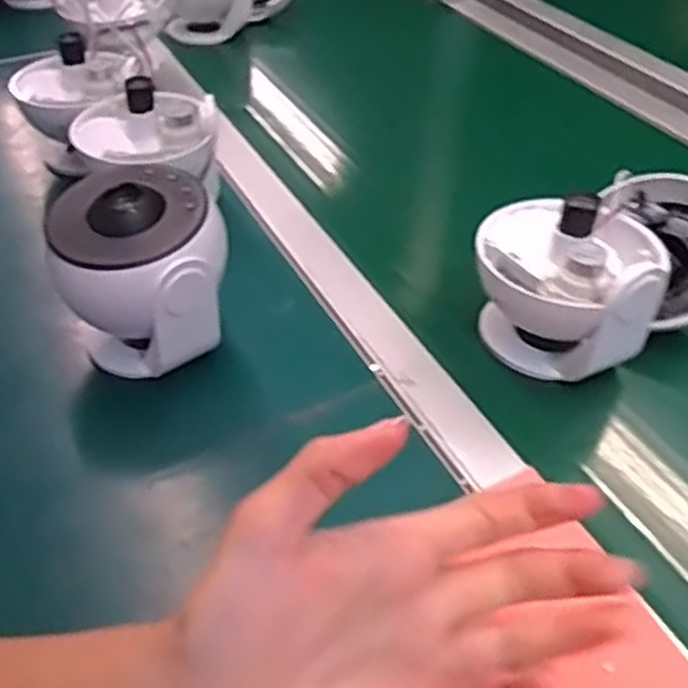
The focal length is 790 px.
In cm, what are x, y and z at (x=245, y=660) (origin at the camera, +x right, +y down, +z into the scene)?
(-2.9, 9.1, 22.8)

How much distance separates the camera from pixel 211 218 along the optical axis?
0.497 m

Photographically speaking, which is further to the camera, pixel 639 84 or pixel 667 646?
pixel 639 84

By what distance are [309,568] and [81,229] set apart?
326 millimetres

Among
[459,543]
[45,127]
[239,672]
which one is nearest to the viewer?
[239,672]

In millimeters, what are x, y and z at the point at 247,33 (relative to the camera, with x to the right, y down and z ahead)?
(-131, -416, 1042)

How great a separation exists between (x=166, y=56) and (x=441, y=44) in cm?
55.1

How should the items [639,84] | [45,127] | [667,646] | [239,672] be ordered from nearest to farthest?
1. [239,672]
2. [667,646]
3. [45,127]
4. [639,84]

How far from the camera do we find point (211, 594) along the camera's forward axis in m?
0.228

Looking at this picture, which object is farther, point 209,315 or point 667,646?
point 209,315

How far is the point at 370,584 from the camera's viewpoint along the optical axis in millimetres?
247

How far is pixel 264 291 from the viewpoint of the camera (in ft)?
1.982

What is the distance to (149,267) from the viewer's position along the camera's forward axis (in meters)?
0.462

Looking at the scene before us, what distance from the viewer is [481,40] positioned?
1.275m

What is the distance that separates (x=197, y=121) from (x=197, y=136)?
1.2cm

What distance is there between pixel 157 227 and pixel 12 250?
21.8 cm

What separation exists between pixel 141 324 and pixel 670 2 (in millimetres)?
1581

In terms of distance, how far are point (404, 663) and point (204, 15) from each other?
892mm

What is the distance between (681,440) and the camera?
101.2 centimetres

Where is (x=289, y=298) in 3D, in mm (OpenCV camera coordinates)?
(-43, -35, 605)

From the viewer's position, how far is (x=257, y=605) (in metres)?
0.231

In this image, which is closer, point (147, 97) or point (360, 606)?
point (360, 606)

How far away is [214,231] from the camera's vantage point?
0.501 metres
